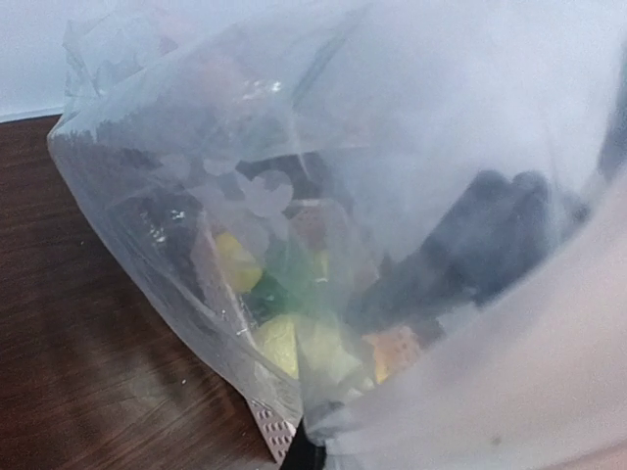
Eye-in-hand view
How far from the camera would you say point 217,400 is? 30.5cm.
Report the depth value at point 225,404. 30.6cm.
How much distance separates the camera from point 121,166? 18.7cm.
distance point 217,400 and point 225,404 0.9cm.
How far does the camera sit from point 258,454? 29.2cm.
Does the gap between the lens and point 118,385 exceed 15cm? Yes.
